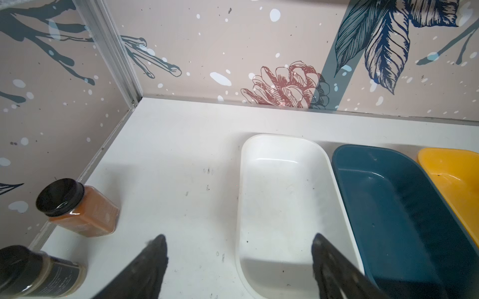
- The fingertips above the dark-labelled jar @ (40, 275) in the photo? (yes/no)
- Yes.
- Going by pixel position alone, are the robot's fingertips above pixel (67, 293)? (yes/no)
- Yes.
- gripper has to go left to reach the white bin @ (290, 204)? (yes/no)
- no
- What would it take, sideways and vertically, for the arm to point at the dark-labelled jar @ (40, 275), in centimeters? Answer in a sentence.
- 21.6 cm to the left and 11.3 cm down should do it.
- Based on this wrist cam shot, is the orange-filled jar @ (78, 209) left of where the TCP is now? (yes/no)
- yes
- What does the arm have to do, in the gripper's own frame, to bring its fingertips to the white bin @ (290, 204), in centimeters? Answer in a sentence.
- It's 9.8 cm to the right, 14.8 cm down and 17.4 cm forward.
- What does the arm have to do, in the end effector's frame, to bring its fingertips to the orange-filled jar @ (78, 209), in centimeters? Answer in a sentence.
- It's 20.5 cm to the left, 7.7 cm down and 9.6 cm forward in the gripper's frame.
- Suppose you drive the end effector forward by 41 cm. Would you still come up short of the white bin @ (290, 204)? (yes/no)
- no
